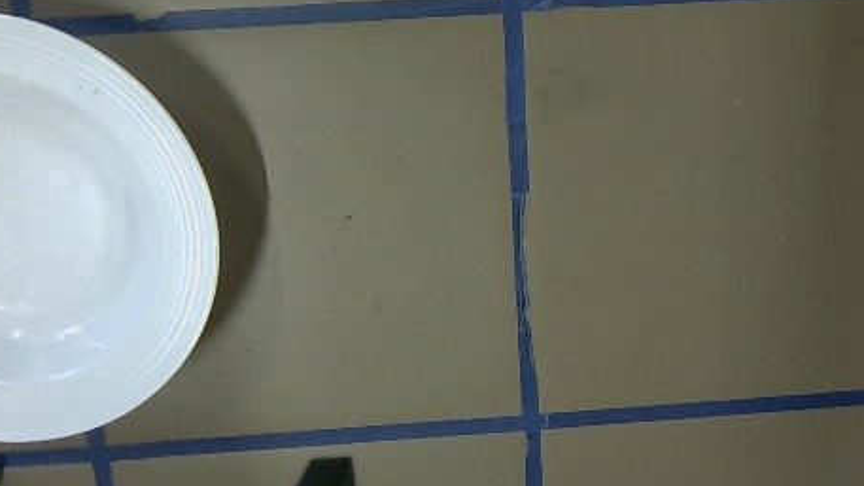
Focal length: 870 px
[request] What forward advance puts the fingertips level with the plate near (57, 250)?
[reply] 30.2 centimetres
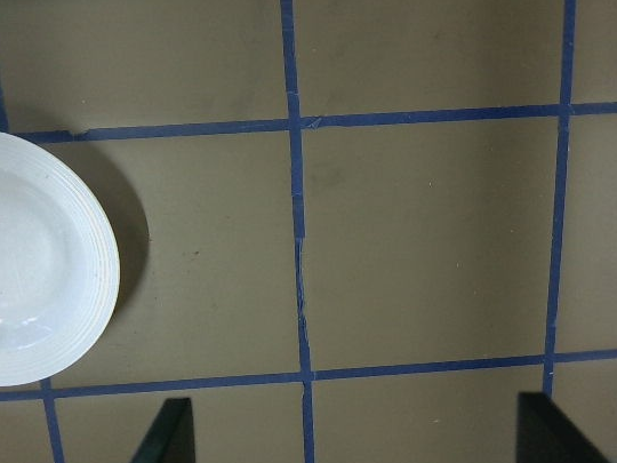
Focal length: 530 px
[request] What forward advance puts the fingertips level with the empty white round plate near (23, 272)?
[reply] 30.8 centimetres
